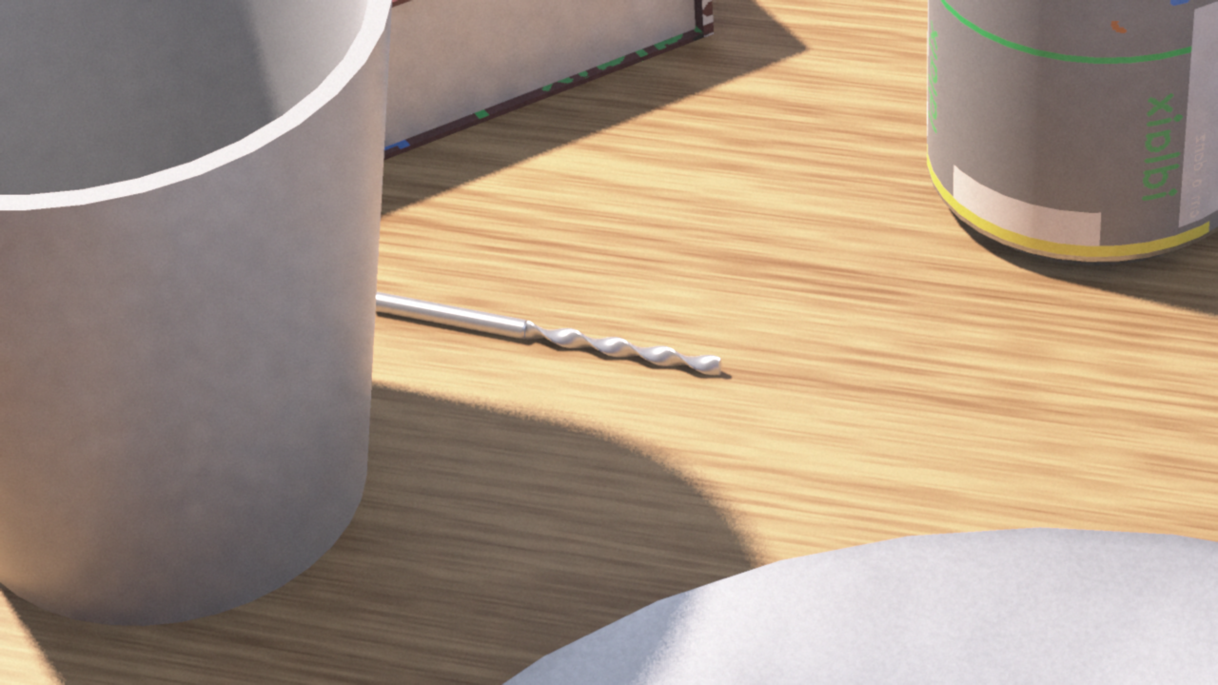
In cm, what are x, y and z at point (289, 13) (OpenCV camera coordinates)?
(-4.5, -4.6, 43.9)

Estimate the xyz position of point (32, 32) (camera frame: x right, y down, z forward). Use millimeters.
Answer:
(-83, -45, 448)

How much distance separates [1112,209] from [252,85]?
132mm

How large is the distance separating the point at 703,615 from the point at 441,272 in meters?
0.103

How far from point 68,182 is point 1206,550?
6.85 inches

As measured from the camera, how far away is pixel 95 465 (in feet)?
1.349

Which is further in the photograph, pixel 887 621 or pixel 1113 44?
pixel 1113 44

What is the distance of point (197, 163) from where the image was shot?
37.9cm

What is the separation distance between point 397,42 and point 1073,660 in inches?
6.57

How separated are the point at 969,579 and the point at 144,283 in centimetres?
11.7

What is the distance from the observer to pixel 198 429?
0.410 meters

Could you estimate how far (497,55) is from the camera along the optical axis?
0.521m

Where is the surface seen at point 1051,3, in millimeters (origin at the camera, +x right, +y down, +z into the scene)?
(64, -49, 452)

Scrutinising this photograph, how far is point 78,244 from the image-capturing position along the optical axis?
0.380 meters

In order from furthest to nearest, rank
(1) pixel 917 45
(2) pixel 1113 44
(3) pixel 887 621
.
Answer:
(1) pixel 917 45
(2) pixel 1113 44
(3) pixel 887 621

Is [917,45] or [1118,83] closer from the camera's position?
[1118,83]

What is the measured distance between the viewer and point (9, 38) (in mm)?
447

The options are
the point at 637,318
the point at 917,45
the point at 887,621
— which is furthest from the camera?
the point at 917,45

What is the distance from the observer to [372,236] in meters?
0.421

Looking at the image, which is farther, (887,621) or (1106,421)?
(1106,421)

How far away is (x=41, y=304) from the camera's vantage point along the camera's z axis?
0.387 m

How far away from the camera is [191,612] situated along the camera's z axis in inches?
17.21

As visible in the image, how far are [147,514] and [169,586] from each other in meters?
0.016
